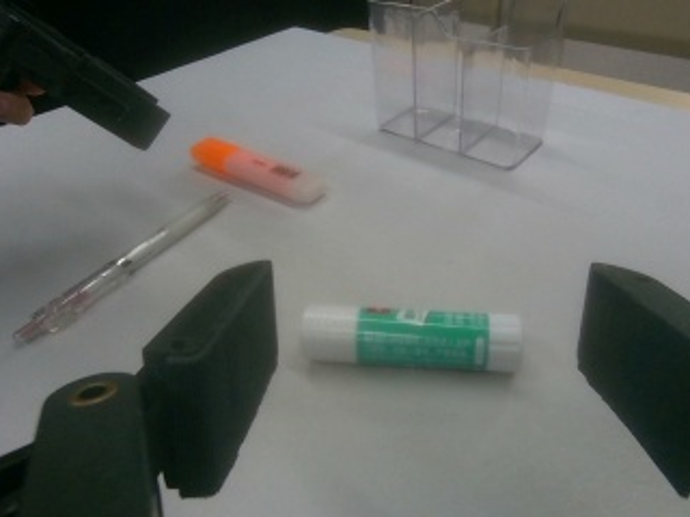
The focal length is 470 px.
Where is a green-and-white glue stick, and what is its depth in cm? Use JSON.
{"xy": [412, 337], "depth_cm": 20.0}
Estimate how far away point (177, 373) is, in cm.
6.3
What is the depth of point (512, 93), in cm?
30.4
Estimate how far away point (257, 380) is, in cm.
8.6
